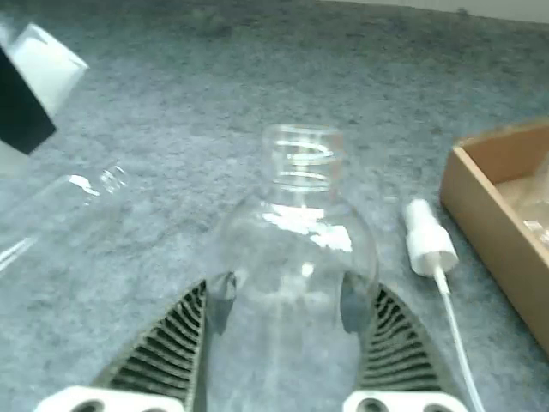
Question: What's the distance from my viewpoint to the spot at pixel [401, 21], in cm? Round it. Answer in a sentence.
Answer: Relative to the camera, the spot at pixel [401, 21] sits at a depth of 40 centimeters.

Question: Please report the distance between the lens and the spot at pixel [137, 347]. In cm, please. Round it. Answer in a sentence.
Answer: The estimated depth of the spot at pixel [137, 347] from the camera is 11 centimeters.

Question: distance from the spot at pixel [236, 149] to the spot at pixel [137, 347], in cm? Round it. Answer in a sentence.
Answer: The 3D distance between the spot at pixel [236, 149] and the spot at pixel [137, 347] comes to 20 centimeters.

